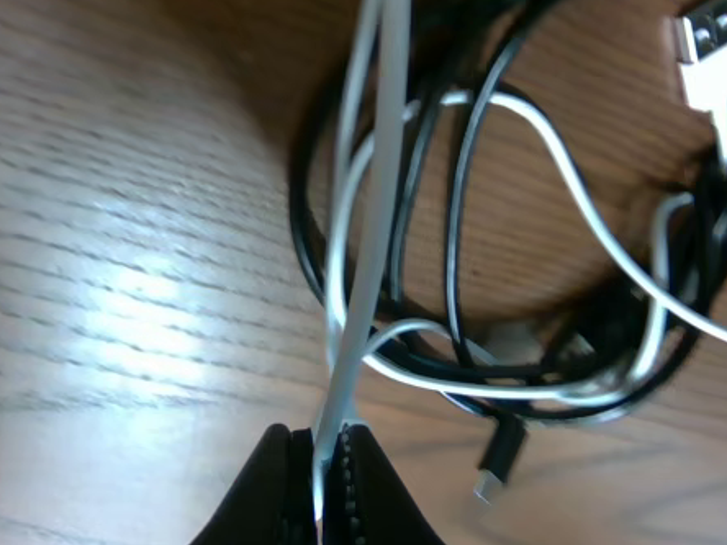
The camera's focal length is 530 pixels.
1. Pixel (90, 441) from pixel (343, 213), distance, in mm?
103 millimetres
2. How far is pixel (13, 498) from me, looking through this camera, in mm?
156 millimetres
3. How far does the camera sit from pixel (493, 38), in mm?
126 millimetres
